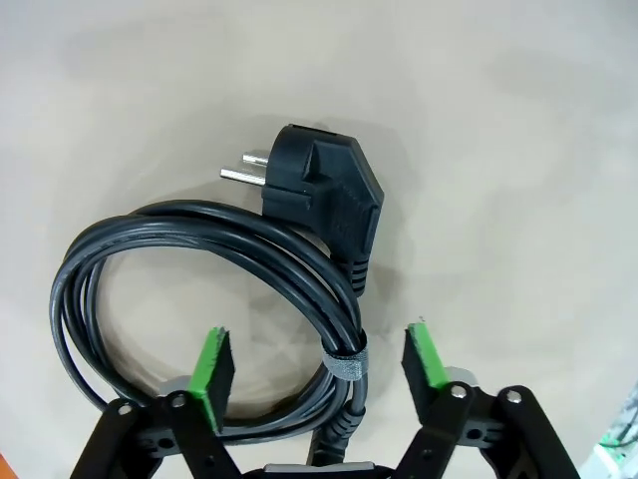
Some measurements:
Measured in 3D, the distance from point column 115, row 145 to the angled black two-pin plug near column 321, row 185 is 3.6 inches.
In camera coordinates, the angled black two-pin plug near column 321, row 185 has a depth of 4.3 inches.
The camera is separated from point column 376, row 391 by 7.0 inches.
The Euclidean distance from point column 467, row 156 to point column 84, row 259 measures 6.3 inches.
The camera is separated from point column 141, row 105 by 5.0 inches.
Point column 498, row 287 and point column 111, row 45 differ in depth, and the closer of them is point column 111, row 45.
The camera is separated from point column 115, row 145 by 5.2 inches.
Point column 467, row 156 sits 5.4 inches from the camera.
